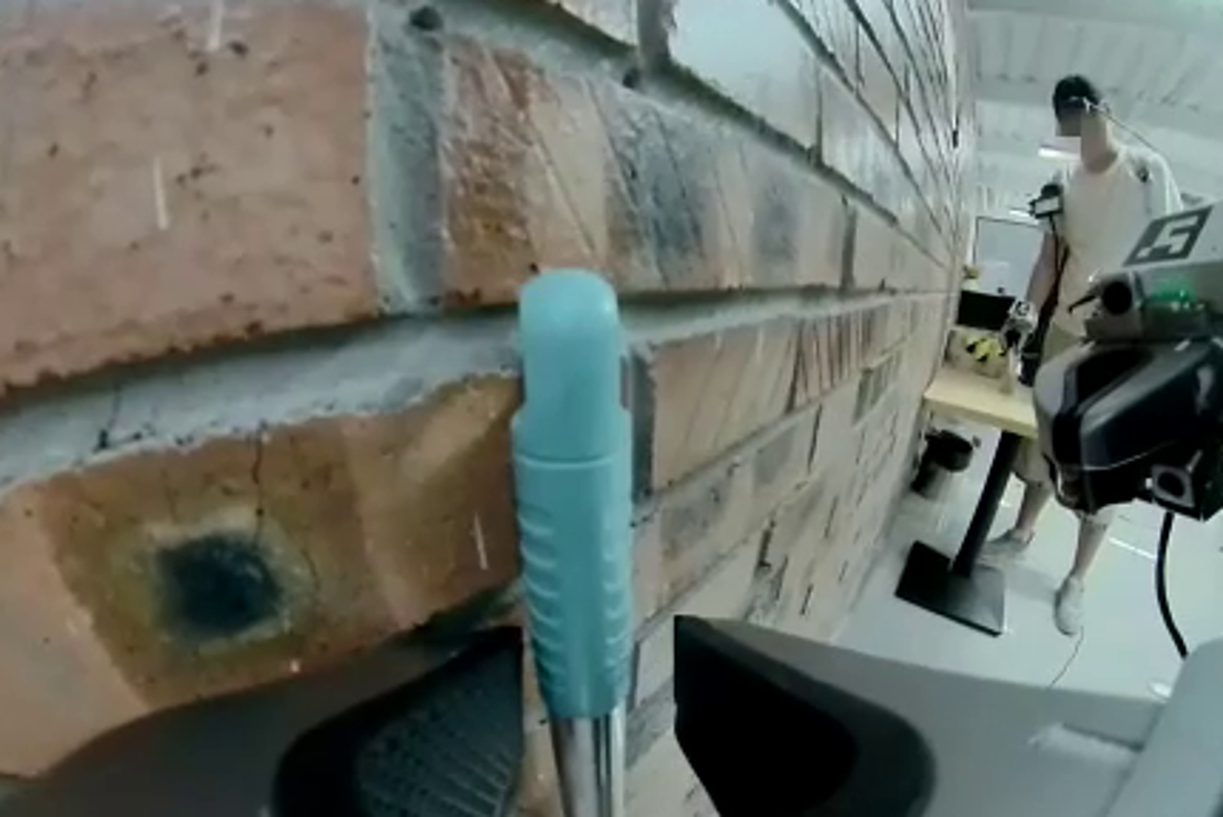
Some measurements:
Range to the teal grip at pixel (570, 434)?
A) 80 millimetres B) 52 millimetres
A

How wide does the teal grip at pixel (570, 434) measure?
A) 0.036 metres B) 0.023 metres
B

